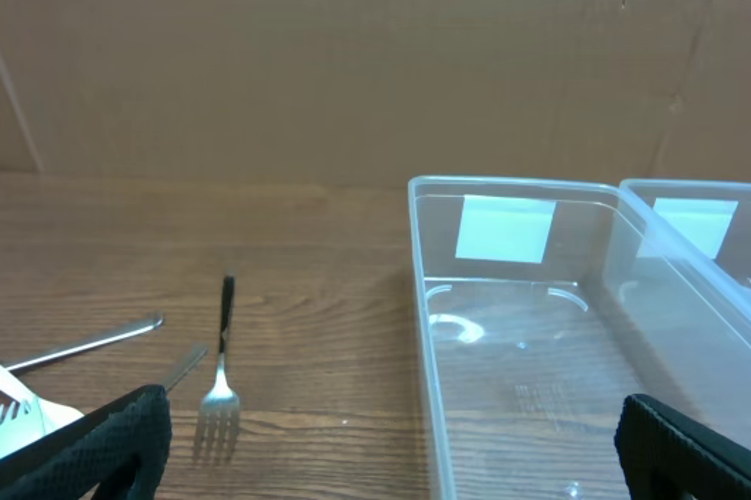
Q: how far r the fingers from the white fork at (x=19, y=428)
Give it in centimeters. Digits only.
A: 27.0
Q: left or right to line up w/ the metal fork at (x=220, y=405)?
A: left
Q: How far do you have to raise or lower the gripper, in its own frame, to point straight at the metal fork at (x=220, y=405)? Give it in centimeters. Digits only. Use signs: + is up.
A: -15.0
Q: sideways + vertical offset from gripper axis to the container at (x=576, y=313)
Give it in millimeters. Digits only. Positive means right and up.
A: (156, -157)
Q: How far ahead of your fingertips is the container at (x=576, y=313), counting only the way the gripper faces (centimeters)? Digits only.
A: 26.5
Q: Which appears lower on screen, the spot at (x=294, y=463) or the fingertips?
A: The spot at (x=294, y=463)
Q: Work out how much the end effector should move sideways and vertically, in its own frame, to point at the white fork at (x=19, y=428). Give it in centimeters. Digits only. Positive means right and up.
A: (-20.9, -13.0)
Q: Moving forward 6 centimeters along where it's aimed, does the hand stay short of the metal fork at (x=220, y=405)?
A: Yep
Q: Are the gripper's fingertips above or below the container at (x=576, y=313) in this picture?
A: Below
